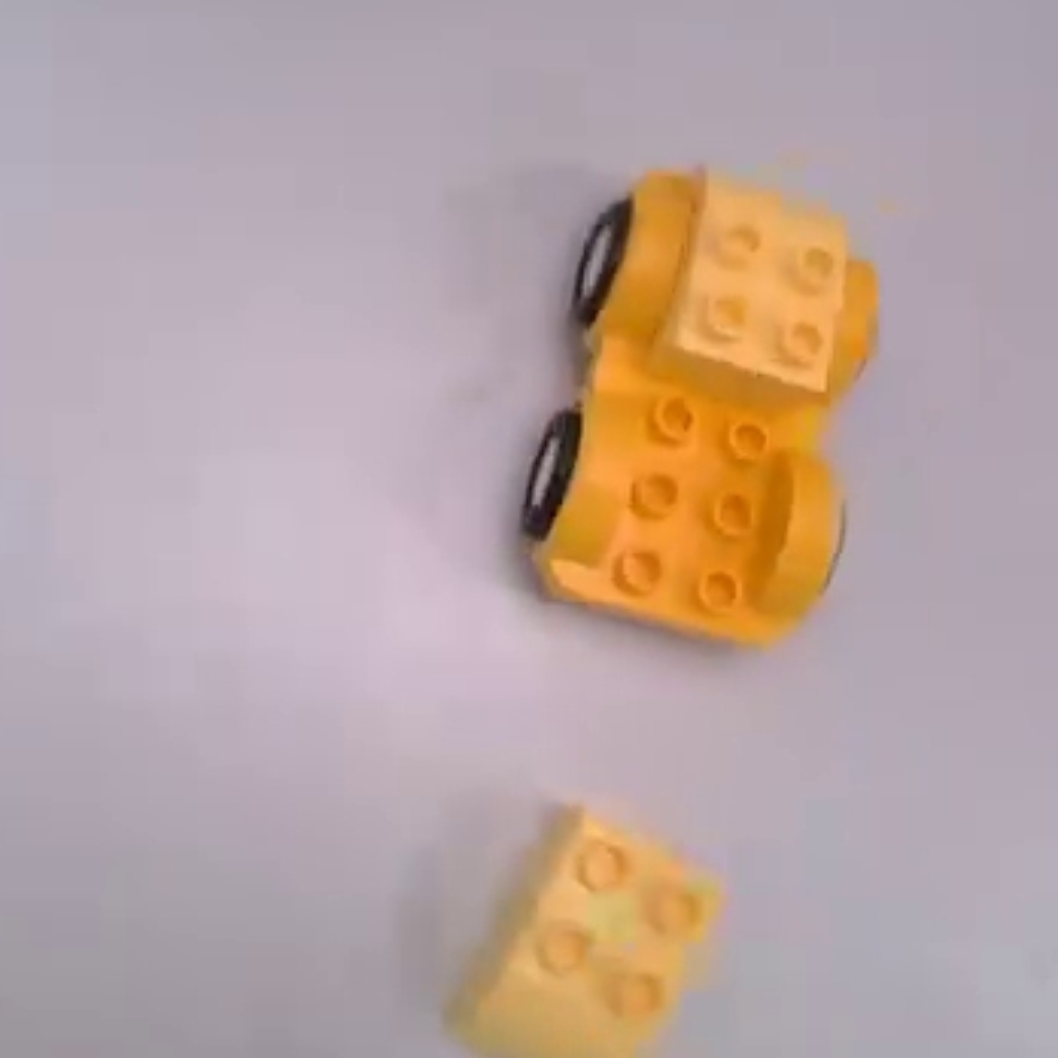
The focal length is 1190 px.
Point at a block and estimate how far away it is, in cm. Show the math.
Location: (567, 1001)
Edge pixels: (506, 913), (674, 1006)
Size in the image = √((674 − 506)² + (1006 − 913)²) = 192 px
Actual size ≈ 3.5 cm
Distance = focal length × actual size ÷ size in the image = 1190 × 3.5 ÷ 192 = 21.7 cm
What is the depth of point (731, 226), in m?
0.226
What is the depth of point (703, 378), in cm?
23.1
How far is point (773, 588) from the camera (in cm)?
23.1
